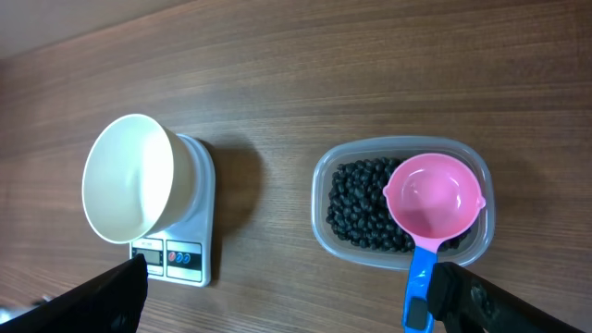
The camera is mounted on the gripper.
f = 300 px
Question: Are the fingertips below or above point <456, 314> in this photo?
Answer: above

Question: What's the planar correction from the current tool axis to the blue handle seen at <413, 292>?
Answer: right: 0.102 m, then down: 0.132 m

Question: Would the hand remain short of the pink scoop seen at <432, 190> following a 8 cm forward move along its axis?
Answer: yes

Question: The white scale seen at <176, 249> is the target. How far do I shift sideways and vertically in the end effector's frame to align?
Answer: left: 0.172 m, then down: 0.219 m

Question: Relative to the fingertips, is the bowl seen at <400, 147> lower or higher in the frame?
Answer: higher

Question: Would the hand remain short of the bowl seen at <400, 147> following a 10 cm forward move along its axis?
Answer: yes

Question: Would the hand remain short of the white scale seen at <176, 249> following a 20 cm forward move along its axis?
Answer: yes

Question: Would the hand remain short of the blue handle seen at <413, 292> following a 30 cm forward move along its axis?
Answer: no

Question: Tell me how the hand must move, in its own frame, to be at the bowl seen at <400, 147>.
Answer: right: 0.101 m, then down: 0.032 m, then forward: 0.198 m

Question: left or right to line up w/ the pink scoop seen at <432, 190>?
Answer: right

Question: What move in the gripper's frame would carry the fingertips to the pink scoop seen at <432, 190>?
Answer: right: 0.128 m, then down: 0.064 m, then forward: 0.172 m

